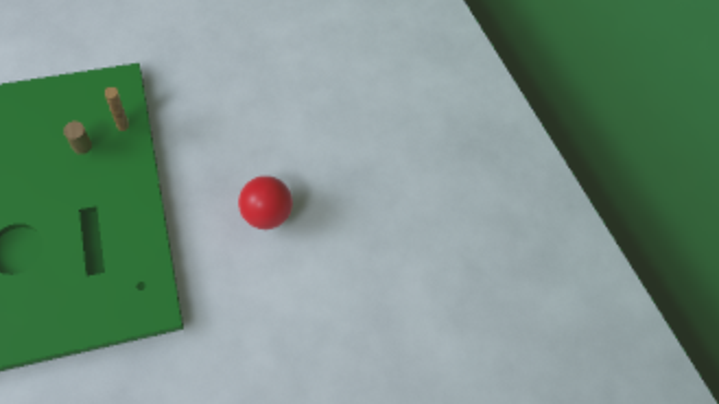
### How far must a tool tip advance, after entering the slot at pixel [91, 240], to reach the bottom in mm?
About 9 millimetres.

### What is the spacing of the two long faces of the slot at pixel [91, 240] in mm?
About 13 millimetres.

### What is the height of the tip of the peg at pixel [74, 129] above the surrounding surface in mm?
About 26 millimetres.

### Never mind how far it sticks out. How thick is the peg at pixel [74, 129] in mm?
About 14 millimetres.

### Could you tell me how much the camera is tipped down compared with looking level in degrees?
About 67°.

